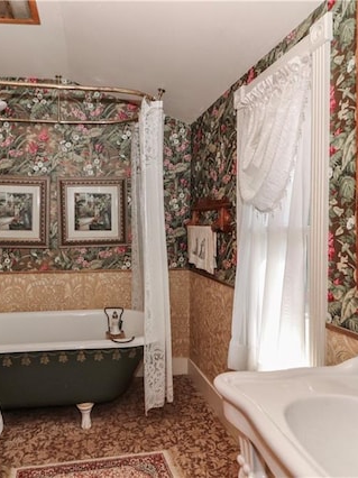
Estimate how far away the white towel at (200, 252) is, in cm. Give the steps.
Endpoints: (208, 225), (208, 273)
Real size ≈ 37.5 cm
Size in pixels = 273 - 225 = 48 px
Focal length ≈ 350 px
Distance from the camera = focal length * real size / size in pixels = 350 * 37.5 / 48 = 273.4 cm
